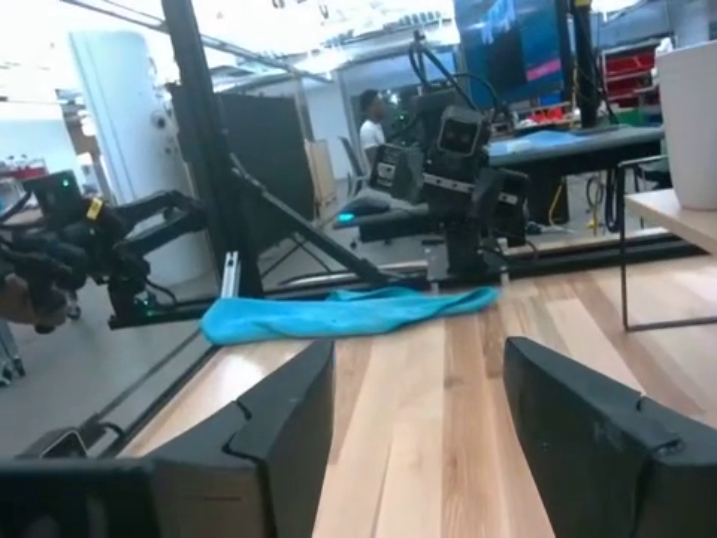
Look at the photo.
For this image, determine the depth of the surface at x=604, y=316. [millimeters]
It's about 562 mm away.
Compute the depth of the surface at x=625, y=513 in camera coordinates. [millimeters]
Approximately 62 mm.
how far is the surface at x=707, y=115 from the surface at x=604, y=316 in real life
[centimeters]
Around 27.5 cm, point to point.
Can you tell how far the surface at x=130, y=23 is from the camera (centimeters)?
The surface at x=130, y=23 sits about 463.5 cm away.
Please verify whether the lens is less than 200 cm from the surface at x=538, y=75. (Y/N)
Y
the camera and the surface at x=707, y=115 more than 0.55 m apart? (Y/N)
N
